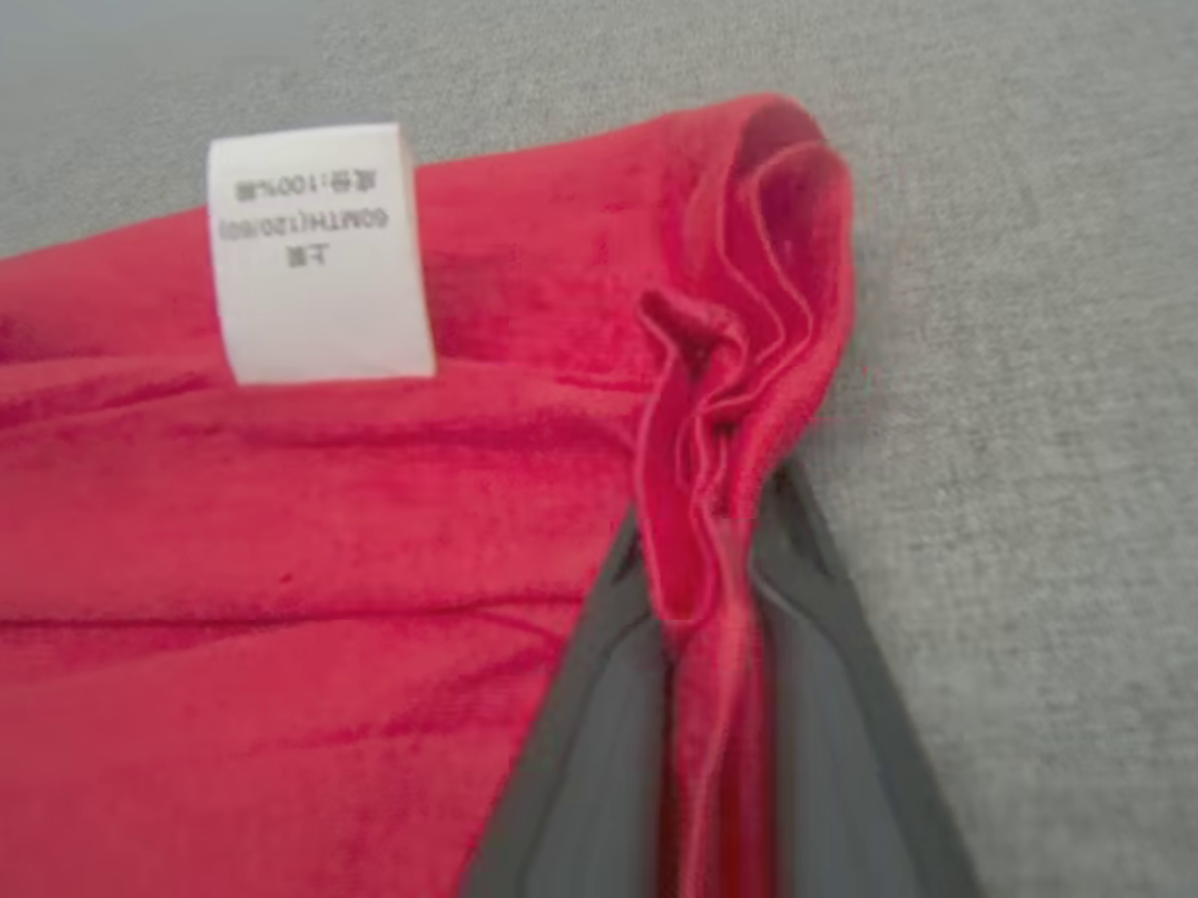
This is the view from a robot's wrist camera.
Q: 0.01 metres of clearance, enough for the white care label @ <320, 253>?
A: No
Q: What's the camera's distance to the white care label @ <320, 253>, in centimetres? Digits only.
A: 10.0
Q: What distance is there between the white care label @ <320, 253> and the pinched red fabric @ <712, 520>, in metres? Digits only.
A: 0.062
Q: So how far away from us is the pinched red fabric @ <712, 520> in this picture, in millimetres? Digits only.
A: 82
